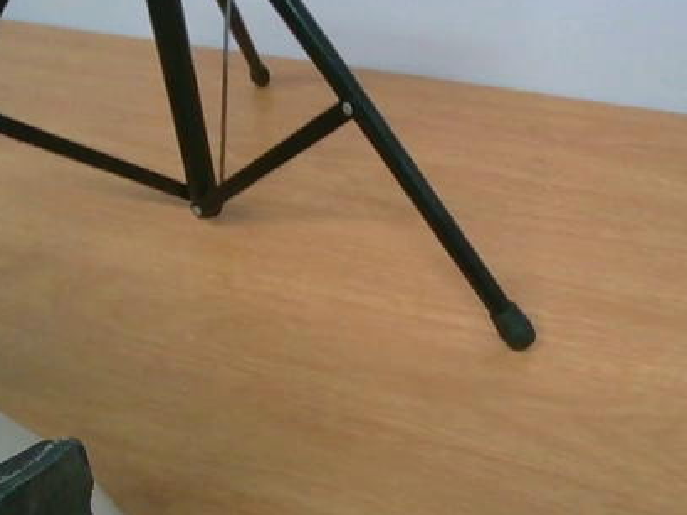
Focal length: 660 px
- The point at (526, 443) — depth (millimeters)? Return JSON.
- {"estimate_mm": 315}
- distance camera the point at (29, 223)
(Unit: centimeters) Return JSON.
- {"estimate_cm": 47.1}
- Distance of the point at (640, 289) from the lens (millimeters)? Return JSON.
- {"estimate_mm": 393}
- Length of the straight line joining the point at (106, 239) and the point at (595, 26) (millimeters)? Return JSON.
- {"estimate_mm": 426}
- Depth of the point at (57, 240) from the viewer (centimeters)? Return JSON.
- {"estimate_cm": 45.4}
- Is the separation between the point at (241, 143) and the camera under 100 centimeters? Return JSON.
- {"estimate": true}
